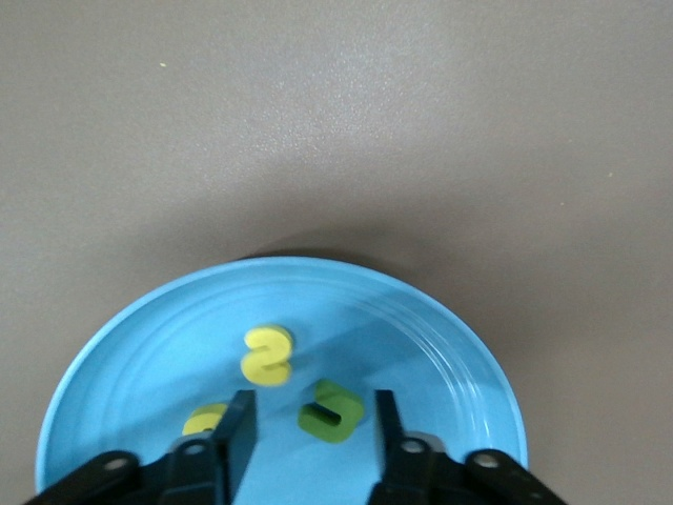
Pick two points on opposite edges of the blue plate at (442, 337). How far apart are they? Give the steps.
Physical size ≈ 17.1 cm
Edge pixels: (61, 381), (507, 381)
Apparent size = 507 - 61 = 446 px
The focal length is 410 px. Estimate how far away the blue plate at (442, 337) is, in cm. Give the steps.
Distance from the camera = focal length · physical size / apparent size = 410 · 17.1 / 446 = 15.7 cm
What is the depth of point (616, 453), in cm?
20.0
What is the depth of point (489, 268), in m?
0.178
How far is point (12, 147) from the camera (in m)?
0.160
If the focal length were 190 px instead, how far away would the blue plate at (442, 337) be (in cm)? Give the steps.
Distance from the camera = focal length · physical size / apparent size = 190 · 17.1 / 446 = 7.3 cm
